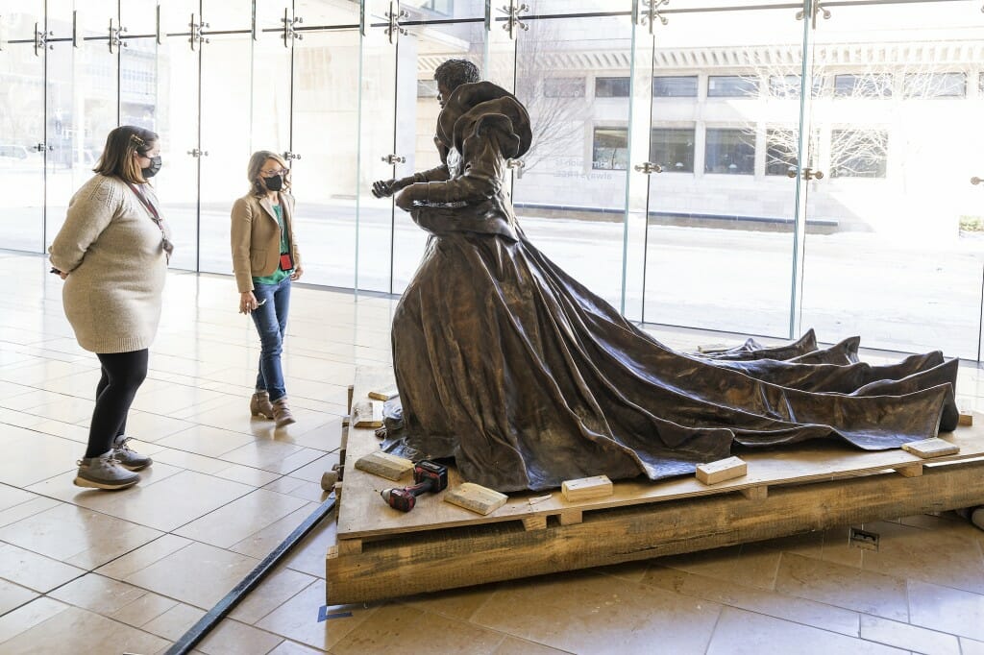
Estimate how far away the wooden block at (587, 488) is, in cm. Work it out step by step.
Opposite edges: (561, 492), (613, 484)
True size: about 18.5 cm
Apparent size = sqrt((613 - 561)^2 + (492 - 484)^2) = 53 px
Focal length: about 910 px
Distance from the camera = focal length * true size / apparent size = 910 * 18.5 / 53 = 317.6 cm
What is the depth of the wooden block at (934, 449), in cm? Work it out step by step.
Opposite edges: (905, 451), (955, 444)
True size: about 20.2 cm
Apparent size = sqrt((955 - 905)^2 + (451 - 444)^2) = 50 px
Distance from the camera = focal length * true size / apparent size = 910 * 20.2 / 50 = 367.6 cm
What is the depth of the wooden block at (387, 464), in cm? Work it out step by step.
Opposite edges: (358, 458), (412, 475)
True size: about 21.0 cm
Apparent size = sqrt((412 - 358)^2 + (475 - 458)^2) = 57 px
Distance from the camera = focal length * true size / apparent size = 910 * 21.0 / 57 = 335.3 cm
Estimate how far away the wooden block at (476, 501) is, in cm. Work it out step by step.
Opposite edges: (449, 489), (500, 508)
True size: about 18.6 cm
Apparent size = sqrt((500 - 449)^2 + (508 - 489)^2) = 54 px
Distance from the camera = focal length * true size / apparent size = 910 * 18.6 / 54 = 313.4 cm
